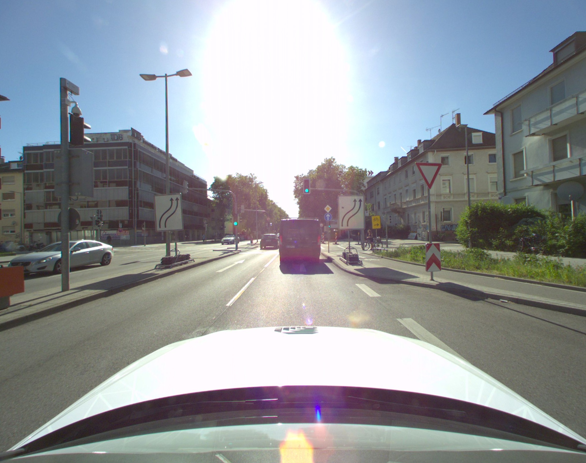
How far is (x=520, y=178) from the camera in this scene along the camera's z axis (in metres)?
19.8

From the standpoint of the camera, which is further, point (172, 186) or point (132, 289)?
point (172, 186)

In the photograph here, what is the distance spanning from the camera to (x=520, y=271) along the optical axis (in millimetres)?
7924

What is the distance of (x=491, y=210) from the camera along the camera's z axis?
671 inches

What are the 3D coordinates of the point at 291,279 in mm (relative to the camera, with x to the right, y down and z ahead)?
(-68, 1489, 8256)

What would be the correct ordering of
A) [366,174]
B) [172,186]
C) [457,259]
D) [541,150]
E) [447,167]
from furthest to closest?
[366,174] → [172,186] → [447,167] → [541,150] → [457,259]

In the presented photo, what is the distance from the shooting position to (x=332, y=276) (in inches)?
344

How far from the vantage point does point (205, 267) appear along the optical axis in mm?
11522

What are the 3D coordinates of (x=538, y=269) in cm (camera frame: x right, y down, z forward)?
(784, 119, 837)

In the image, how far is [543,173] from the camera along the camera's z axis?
663 inches

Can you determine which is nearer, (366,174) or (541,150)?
(541,150)

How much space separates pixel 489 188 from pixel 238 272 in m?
36.0

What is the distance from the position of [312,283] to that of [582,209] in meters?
18.9

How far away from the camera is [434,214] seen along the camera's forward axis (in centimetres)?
3344

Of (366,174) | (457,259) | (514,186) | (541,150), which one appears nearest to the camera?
(457,259)

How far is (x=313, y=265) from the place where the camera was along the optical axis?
11746 mm

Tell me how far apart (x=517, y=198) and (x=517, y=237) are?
26.7 ft

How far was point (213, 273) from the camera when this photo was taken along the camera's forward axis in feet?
31.7

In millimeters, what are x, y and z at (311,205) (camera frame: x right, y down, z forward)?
(4503, -6266, 63276)

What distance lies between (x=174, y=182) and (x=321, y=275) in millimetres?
55164

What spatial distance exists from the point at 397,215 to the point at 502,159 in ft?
78.6

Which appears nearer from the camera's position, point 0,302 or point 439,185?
point 0,302

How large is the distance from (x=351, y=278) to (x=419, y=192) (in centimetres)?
3325
